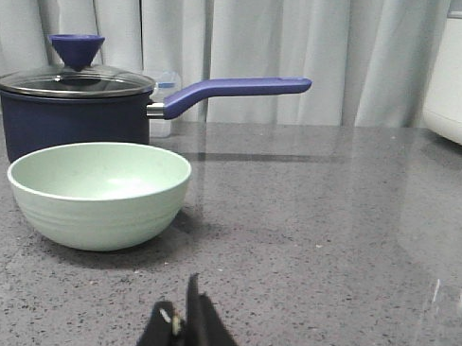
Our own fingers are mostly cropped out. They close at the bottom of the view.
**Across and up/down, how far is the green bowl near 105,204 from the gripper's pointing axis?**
left 4.7 centimetres / down 2.9 centimetres

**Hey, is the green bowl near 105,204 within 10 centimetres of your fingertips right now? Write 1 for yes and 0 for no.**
0

